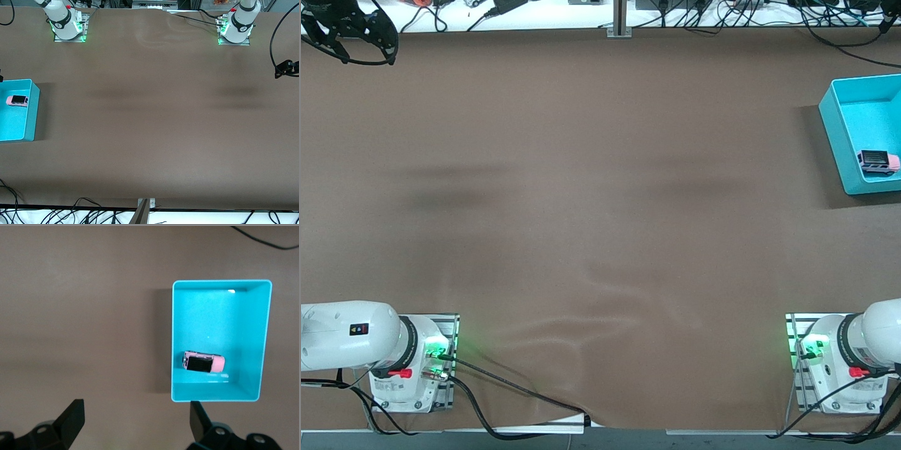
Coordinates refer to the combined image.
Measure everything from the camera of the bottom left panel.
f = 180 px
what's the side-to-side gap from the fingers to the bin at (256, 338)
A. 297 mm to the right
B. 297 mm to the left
A. 297 mm to the right
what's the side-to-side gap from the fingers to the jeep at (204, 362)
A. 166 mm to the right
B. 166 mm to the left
A. 166 mm to the right
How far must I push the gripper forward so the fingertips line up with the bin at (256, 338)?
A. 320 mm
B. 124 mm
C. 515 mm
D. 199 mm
A. 320 mm
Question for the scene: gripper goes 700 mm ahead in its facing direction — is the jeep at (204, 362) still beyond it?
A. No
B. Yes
A. No
